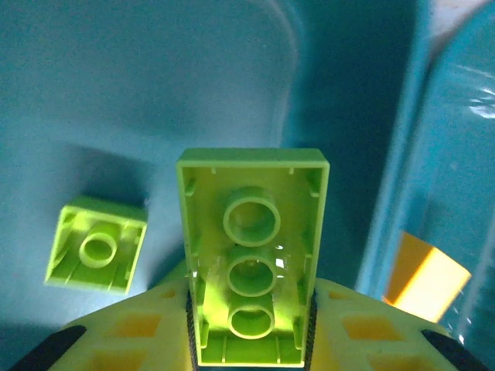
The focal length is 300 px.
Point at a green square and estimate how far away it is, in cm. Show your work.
Location: (253, 202)
Edge pixels: (186, 257), (317, 257)
Size in pixels = 317 - 186 = 131 px
Physical size ≈ 3.1 cm
Distance from the camera = focal length · physical size / size in pixels = 300 · 3.1 / 131 = 7.1 cm
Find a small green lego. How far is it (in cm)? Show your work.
Location: (100, 233)
Edge pixels: (88, 287), (107, 201)
Size in pixels = √((107 - 88)² + (287 - 201)²) = 88 px
Physical size ≈ 3.6 cm
Distance from the camera = focal length · physical size / size in pixels = 300 · 3.6 / 88 = 12.3 cm
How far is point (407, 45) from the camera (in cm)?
9.9
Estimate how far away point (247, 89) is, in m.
0.146
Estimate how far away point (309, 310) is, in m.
0.074
